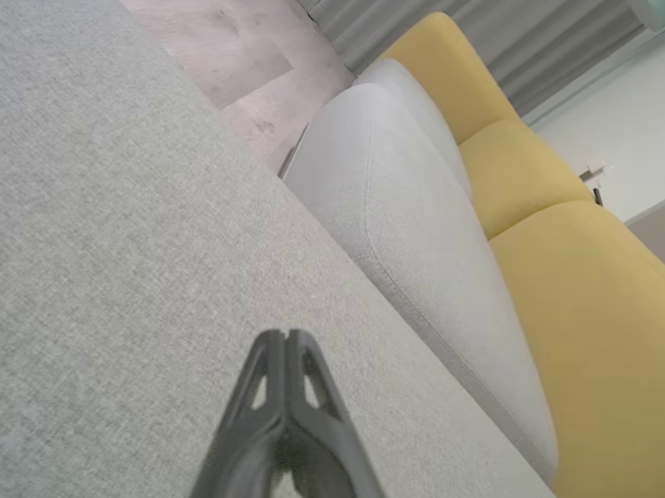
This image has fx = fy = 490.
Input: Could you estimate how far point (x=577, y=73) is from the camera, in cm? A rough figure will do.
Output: 349 centimeters
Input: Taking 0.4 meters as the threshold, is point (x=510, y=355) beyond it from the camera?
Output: yes
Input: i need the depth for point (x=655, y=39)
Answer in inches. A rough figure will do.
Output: 123 inches
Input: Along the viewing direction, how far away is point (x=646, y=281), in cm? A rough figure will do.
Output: 115 centimeters
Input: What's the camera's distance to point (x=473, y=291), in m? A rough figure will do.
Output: 0.81 meters
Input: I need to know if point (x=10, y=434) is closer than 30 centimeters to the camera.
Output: yes
